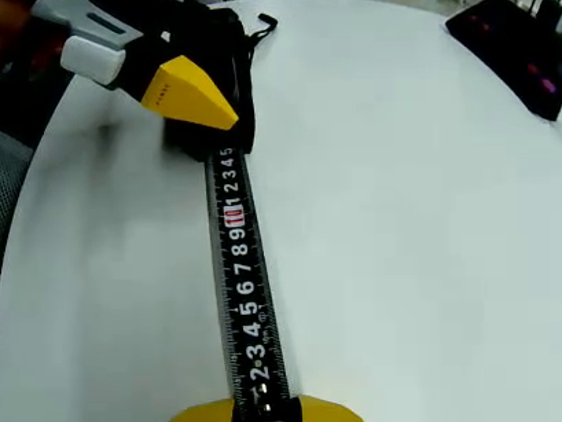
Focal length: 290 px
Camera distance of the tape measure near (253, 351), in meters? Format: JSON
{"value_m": 0.115}
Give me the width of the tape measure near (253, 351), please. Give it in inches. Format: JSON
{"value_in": 0.9}
